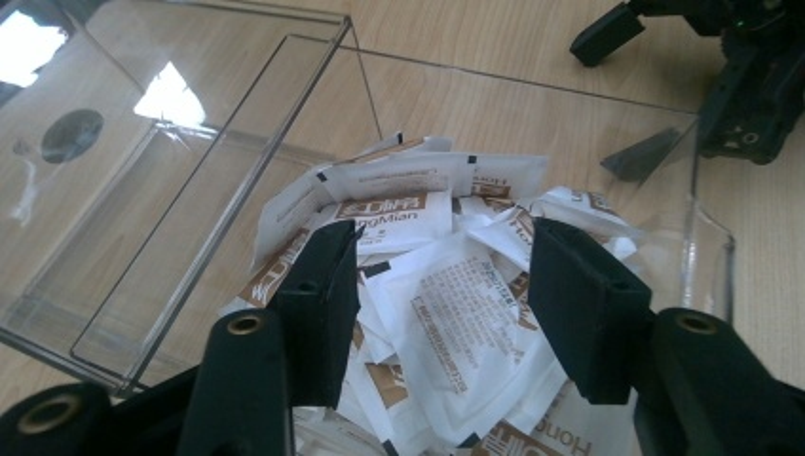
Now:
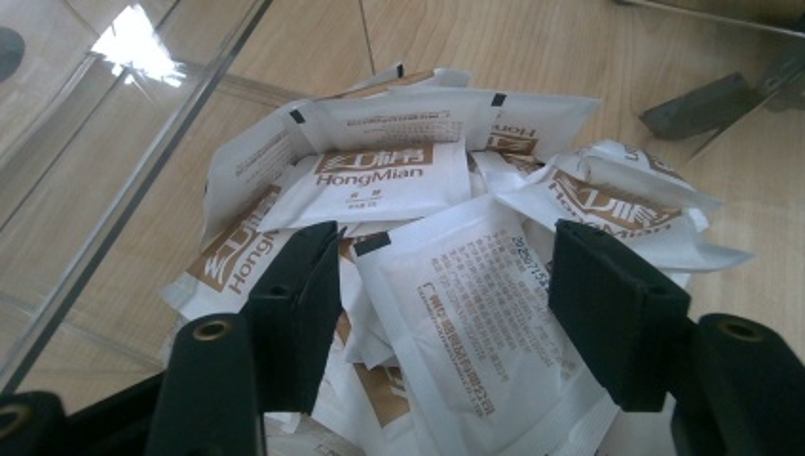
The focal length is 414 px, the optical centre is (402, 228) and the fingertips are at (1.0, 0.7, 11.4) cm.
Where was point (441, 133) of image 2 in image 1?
[432, 185]
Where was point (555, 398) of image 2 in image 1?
[510, 377]
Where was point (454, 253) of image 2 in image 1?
[437, 275]
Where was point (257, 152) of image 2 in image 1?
[292, 204]
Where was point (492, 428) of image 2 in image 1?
[465, 401]
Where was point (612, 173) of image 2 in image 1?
[559, 212]
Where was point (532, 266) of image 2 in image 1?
[497, 284]
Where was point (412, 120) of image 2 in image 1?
[409, 176]
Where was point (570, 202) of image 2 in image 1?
[528, 234]
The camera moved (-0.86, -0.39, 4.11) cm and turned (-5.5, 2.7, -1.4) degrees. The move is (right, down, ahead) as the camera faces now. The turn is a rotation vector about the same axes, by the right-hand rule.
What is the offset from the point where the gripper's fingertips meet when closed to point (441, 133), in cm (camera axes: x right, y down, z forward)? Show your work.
In image 1: (432, 185)
Lens distortion: small
Corrected for the turn = (432, 185) rotated by (5.5, -2.7, 1.4) degrees = (414, 145)
Disparity in x = 414 - 441 = -27 px
Pixels from centre = 414 - 402 = 12 px
Depth = (focal length * move right - pixels from centre * move ahead) / disparity = (414 * (-0.86) - 12 * 4.11) / (-27) = (-356.04 - 49.32) / (-27) = -405.36 / (-27) = 15.0 cm
Right of the camera = (x - centre x) * depth / focal length = (441 - 402) * 15.0 / 414 = 1.4 cm
Down from the camera = (y - centre y) * depth / focal length = (133 - 228) * 15.0 / 414 = -3.4 cm
From the fingertips = (right, down, depth) - fingertips = (1.4, -3.4, 15.0) - (1.0, 0.7, 11.4) = (0.4, -4.1, 3.6) cm
Would closing now pinch that exact spot? no
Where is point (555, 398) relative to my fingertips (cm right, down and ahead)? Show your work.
In image 1: (510, 377)
Lens distortion: small
Corrected for the turn = (510, 377) rotated by (5.5, -2.7, 1.4) degrees = (484, 334)
Disparity in x = 484 - 555 = -71 px
Pixels from centre = 484 - 402 = 82 px
Depth = (focal length * move right - pixels from centre * move ahead) / disparity = (414 * (-0.86) - 82 * 4.11) / (-71) = (-356.04 - 337.02) / (-71) = -693.06 / (-71) = 9.8 cm
Right of the camera = (x - centre x) * depth / focal length = (555 - 402) * 9.8 / 414 = 3.6 cm
Down from the camera = (y - centre y) * depth / focal length = (398 - 228) * 9.8 / 414 = 4.0 cm
From the fingertips = (right, down, depth) - fingertips = (3.6, 4.0, 9.8) - (1.0, 0.7, 11.4) = (2.6, 3.3, -1.6) cm
Would closing now pinch that exact spot? no
